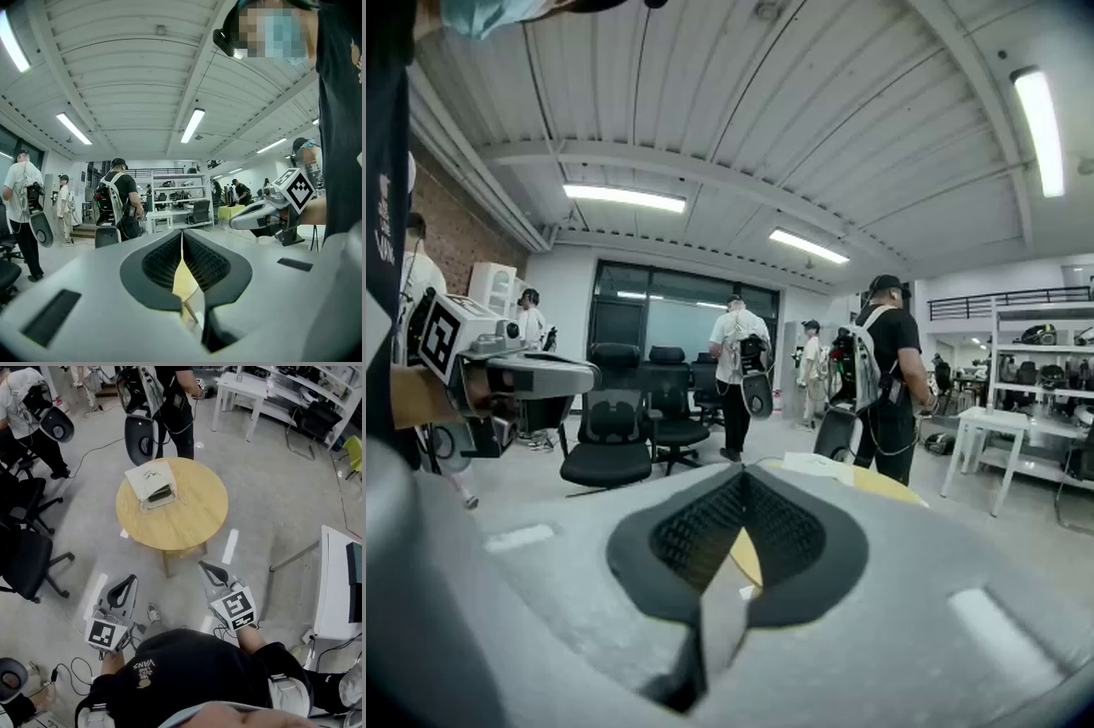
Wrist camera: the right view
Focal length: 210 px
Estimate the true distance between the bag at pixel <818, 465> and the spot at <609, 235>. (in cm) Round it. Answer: 407 centimeters
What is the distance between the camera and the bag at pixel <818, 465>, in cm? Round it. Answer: 63 centimeters
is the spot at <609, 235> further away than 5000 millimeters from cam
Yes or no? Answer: no
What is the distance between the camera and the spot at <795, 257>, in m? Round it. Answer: 3.43 meters
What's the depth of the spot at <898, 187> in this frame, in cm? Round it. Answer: 140 centimeters
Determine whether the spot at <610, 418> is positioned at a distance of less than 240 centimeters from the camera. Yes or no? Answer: yes
